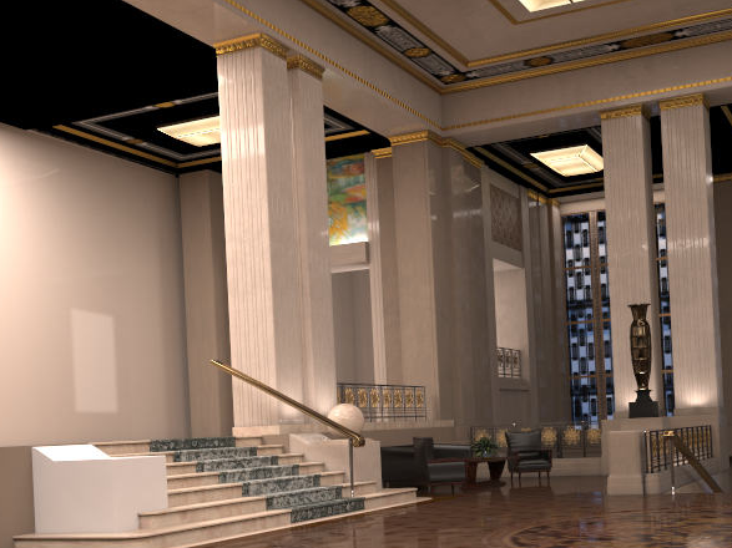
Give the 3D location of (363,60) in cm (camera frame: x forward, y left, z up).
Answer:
(1800, 4, 334)

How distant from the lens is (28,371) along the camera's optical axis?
1840 centimetres

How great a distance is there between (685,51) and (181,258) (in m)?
10.4

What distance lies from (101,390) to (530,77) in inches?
377

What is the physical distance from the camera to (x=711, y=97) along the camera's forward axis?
1928 centimetres

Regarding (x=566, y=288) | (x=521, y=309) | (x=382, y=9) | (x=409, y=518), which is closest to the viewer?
(x=409, y=518)

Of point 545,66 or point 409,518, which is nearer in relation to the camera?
point 409,518

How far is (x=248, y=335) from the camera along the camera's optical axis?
1492 cm

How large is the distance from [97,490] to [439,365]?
1085 centimetres

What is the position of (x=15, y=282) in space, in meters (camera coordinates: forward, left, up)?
(18.44, 5.84, -0.15)

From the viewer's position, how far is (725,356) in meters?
24.8

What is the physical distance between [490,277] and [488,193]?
175 centimetres

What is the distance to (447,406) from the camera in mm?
20048

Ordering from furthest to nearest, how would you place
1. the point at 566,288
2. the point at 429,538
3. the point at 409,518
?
the point at 566,288
the point at 409,518
the point at 429,538

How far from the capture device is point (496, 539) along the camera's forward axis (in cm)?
897

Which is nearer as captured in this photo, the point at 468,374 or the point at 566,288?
the point at 468,374

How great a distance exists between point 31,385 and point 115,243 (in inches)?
142

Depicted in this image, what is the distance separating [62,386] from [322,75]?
7117 mm

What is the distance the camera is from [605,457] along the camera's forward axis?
18713mm

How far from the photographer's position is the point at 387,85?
61.6 feet

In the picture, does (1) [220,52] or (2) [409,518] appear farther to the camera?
(1) [220,52]

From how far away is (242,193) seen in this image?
15.2 m

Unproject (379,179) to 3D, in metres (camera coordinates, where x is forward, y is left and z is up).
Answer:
(21.55, -0.26, 1.78)
